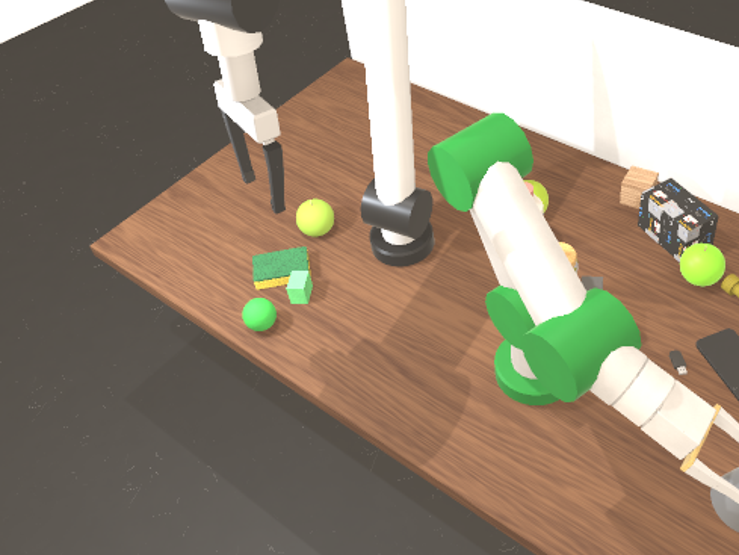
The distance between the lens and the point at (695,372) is 1.3 m.
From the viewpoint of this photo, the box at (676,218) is 1.4 m away.
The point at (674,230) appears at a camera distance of 1.4 m.
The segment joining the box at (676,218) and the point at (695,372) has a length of 0.3 m.
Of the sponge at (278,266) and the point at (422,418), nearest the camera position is the point at (422,418).
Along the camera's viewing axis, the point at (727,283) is 1.4 m out.
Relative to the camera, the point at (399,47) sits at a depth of 1.3 m.
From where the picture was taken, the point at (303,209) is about 1.6 m away.
